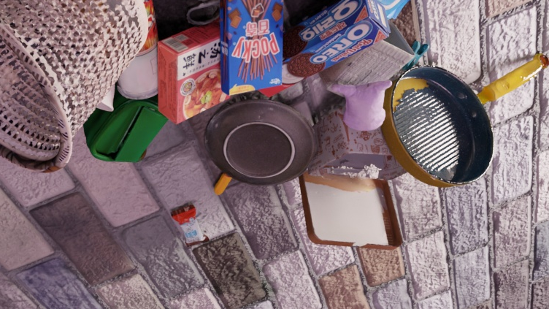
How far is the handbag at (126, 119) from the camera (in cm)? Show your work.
Endpoints: (156, 96), (111, 161)
Physical size ≈ 11.7 cm
Size in the image = √((156 − 111)² + (161 − 96)²) = 79 px
Focal length ≈ 670 px
Distance from the camera = focal length × physical size / size in the image = 670 × 11.7 / 79 = 99.2 cm
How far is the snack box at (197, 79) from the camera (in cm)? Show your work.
Endpoints: (192, 26), (191, 117)
Physical size ≈ 12.5 cm
Size in the image = √((192 − 191)² + (117 − 26)²) = 91 px
Distance from the camera = focal length × physical size / size in the image = 670 × 12.5 / 91 = 92.0 cm
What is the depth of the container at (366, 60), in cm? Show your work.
Endpoints: (327, 89), (402, 36)
Physical size ≈ 13.6 cm
Size in the image = √((402 − 327)² + (89 − 36)²) = 92 px
Distance from the camera = focal length × physical size / size in the image = 670 × 13.6 / 92 = 99.0 cm
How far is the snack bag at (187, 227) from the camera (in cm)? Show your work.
Endpoints: (180, 206), (197, 244)
Physical size ≈ 7.5 cm
Size in the image = √((197 − 180)² + (244 − 206)²) = 42 px
Distance from the camera = focal length × physical size / size in the image = 670 × 7.5 / 42 = 119.6 cm
